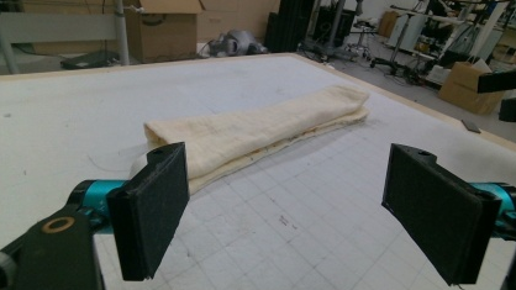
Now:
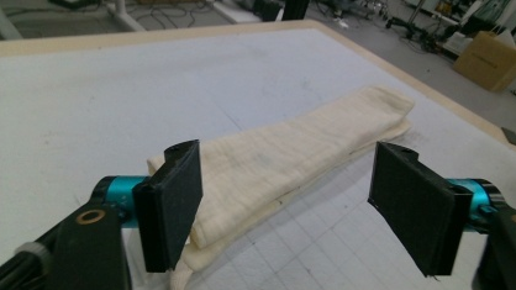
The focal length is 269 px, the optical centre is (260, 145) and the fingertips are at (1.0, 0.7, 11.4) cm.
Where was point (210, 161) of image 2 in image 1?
[193, 129]
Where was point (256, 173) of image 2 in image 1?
[229, 136]
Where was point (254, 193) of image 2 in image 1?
[228, 146]
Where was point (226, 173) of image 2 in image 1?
[206, 137]
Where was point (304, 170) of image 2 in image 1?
[269, 133]
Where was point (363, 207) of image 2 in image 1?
[324, 165]
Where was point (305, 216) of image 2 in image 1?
[273, 169]
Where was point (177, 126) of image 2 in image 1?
[168, 116]
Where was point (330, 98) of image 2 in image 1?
[299, 98]
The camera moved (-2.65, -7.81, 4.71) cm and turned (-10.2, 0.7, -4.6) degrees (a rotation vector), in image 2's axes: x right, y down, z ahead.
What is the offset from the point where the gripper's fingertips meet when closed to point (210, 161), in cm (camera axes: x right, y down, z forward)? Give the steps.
In image 1: (193, 129)
Lens distortion: small
Without the rotation = (193, 129) rotated by (10.2, -0.7, 4.6) degrees = (191, 74)
Shift in y = 74 - 161 = -87 px
Pixels from centre = 74 - 145 = -71 px
Depth = (focal length * move down - pixels from centre * move ahead) / shift = (269 * (-7.81) - (-71) * 4.71) / (-87) = (-2100.89 - (-334.41)) / (-87) = -1766.48 / (-87) = 20.3 cm
Right of the camera = (x - centre x) * depth / focal length = (210 - 260) * 20.3 / 269 = -3.8 cm
Down from the camera = (y - centre y) * depth / focal length = (161 - 145) * 20.3 / 269 = 1.2 cm
From the fingertips = (right, down, depth) - fingertips = (-3.8, 1.2, 20.3) - (1.0, 0.7, 11.4) = (-4.8, 0.5, 8.9) cm
Is that point where the fingertips would close? no
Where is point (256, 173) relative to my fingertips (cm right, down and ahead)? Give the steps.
In image 1: (229, 136)
Lens distortion: small
Without the rotation = (229, 136) rotated by (10.2, -0.7, 4.6) degrees = (228, 85)
Shift in y = 85 - 173 = -88 px
Pixels from centre = 85 - 145 = -60 px
Depth = (focal length * move down - pixels from centre * move ahead) / shift = (269 * (-7.81) - (-60) * 4.71) / (-88) = (-2100.89 - (-282.6)) / (-88) = -1818.29 / (-88) = 20.7 cm
Right of the camera = (x - centre x) * depth / focal length = (256 - 260) * 20.7 / 269 = -0.3 cm
Down from the camera = (y - centre y) * depth / focal length = (173 - 145) * 20.7 / 269 = 2.2 cm
From the fingertips = (right, down, depth) - fingertips = (-0.3, 2.2, 20.7) - (1.0, 0.7, 11.4) = (-1.3, 1.5, 9.3) cm
Is that point where the fingertips would close? no
